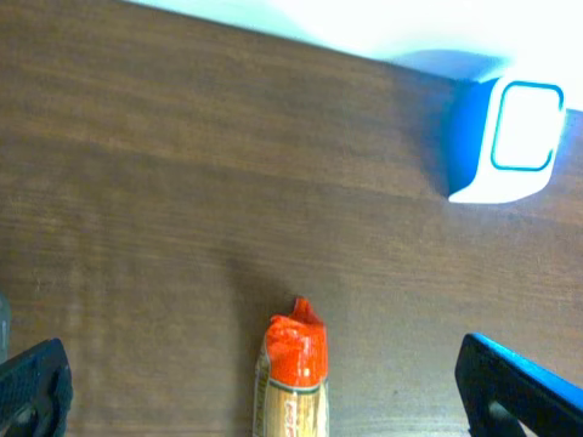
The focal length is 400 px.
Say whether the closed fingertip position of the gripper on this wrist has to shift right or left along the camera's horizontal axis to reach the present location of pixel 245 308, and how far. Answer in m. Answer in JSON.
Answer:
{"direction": "left", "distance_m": 0.038}

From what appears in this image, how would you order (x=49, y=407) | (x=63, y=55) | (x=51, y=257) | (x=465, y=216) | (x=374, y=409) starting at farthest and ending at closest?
(x=465, y=216) > (x=374, y=409) > (x=63, y=55) > (x=51, y=257) > (x=49, y=407)

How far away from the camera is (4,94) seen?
345 millimetres

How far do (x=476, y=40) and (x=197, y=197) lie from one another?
1.071 ft

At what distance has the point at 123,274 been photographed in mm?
357

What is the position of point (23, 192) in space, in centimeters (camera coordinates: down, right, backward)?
(-2.4, -24.3, -34.1)

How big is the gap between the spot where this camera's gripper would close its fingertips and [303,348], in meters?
0.251

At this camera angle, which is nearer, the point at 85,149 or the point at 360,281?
the point at 85,149

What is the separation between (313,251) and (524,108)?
250 millimetres

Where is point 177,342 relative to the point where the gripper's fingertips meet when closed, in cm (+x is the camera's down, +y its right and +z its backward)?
(8.3, -10.0, -26.9)

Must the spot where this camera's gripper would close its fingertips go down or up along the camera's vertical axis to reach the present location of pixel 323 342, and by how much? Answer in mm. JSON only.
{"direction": "down", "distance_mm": 76}

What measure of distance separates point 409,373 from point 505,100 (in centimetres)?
29.3

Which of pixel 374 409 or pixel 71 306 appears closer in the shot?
pixel 71 306

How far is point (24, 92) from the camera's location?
0.350m

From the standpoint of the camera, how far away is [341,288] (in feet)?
1.365

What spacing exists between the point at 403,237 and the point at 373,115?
0.140 m

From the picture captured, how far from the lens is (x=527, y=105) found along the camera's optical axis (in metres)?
0.399

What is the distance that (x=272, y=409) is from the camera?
33.7cm

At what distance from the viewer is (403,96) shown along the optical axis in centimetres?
46.3

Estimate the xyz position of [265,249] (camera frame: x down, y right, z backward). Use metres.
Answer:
(0.031, -0.027, -0.398)

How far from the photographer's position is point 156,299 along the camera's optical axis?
14.29 inches

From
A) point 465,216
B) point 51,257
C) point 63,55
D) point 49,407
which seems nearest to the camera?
point 49,407

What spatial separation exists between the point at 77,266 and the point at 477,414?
0.351m

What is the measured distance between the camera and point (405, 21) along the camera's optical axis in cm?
39.4

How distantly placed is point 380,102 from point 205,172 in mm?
215

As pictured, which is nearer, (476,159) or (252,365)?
(252,365)

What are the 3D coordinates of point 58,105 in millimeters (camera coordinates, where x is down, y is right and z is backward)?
(-107, -220, -358)
